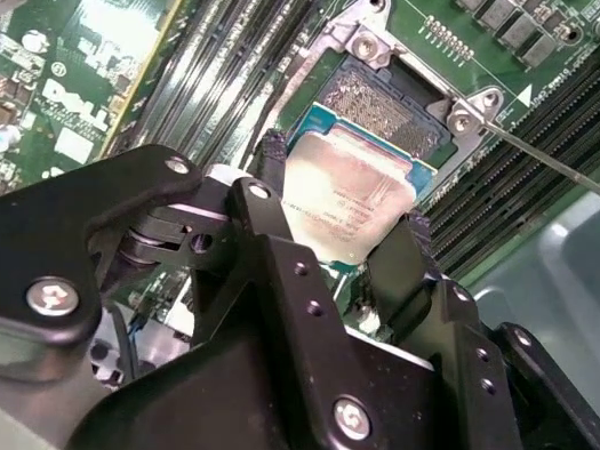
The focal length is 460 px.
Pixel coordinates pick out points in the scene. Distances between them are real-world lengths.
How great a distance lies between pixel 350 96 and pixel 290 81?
0.023m

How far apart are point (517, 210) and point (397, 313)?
97mm

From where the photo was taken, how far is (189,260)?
106mm

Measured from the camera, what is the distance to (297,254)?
0.088m

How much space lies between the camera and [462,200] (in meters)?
0.193

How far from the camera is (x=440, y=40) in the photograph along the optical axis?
0.159 meters

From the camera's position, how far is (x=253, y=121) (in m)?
0.177

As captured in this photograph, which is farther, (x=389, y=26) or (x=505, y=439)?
(x=389, y=26)

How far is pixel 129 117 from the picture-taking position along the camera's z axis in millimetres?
158

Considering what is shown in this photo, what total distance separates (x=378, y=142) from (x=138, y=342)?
0.686 ft

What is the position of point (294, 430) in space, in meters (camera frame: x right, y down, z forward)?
(-0.001, 0.028, 0.061)

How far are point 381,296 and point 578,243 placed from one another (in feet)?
0.330

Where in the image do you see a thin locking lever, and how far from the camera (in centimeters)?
(566, 169), 13.0 centimeters

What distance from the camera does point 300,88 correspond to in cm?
17.0

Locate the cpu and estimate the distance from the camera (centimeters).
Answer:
[351, 193], 14.4 centimeters

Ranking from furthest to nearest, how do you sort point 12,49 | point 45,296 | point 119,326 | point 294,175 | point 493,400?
1. point 119,326
2. point 12,49
3. point 294,175
4. point 493,400
5. point 45,296

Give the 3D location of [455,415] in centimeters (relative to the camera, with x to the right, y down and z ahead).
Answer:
(2.6, 3.2, 7.5)

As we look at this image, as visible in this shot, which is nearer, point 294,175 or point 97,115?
point 294,175

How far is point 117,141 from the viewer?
0.164m
